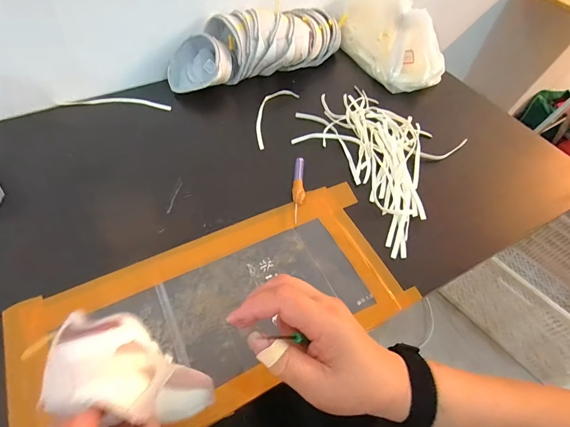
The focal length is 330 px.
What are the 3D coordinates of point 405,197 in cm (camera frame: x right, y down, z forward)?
(18.3, -2.4, 49.4)

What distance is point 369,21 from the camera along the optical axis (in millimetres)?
729

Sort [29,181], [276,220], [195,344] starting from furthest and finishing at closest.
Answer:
[29,181] → [276,220] → [195,344]

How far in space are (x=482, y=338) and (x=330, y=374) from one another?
1.182 meters

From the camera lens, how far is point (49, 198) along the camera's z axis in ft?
1.694

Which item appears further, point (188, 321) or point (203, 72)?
point (203, 72)

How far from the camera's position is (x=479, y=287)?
116.0 cm

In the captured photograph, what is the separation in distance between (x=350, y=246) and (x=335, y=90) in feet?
1.191

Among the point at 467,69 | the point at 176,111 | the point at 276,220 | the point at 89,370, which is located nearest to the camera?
the point at 89,370

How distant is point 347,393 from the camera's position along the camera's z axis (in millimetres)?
231

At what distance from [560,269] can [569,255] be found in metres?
0.107

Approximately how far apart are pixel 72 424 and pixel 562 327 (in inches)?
47.05

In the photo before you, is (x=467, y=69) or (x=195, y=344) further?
(x=467, y=69)

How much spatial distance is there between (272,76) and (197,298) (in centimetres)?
48.6

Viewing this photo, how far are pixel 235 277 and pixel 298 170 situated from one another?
195 mm

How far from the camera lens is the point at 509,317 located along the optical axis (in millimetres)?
1104

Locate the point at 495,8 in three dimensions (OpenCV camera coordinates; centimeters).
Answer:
(65.6, -63.8, 101.3)

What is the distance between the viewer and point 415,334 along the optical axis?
1103 millimetres

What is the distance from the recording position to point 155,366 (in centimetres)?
24.5

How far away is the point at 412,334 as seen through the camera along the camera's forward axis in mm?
1100

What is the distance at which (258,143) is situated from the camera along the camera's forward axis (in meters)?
0.560

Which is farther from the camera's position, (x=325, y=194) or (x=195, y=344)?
(x=325, y=194)

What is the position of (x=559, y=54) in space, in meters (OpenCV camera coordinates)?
(1.144, -0.663, 1.357)
